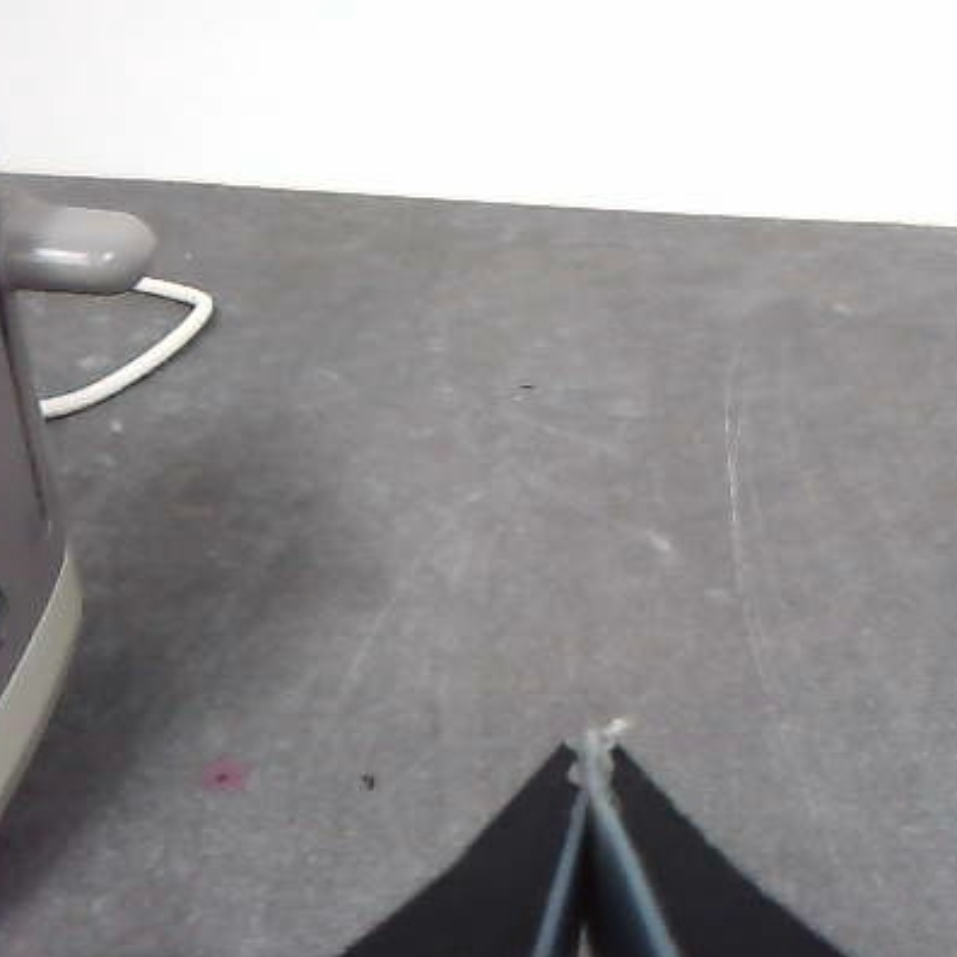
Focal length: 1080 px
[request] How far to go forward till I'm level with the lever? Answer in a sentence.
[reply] In the gripper's forward direction, the gap from the tips to the lever measures 11.7 cm.
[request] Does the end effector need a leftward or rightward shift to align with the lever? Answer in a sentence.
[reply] In this image, the lever sits on the gripper's left.
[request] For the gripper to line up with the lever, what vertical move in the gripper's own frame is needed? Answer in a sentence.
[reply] The gripper's vertical error to the lever, expressed in its own frame, is 5.0 cm up.
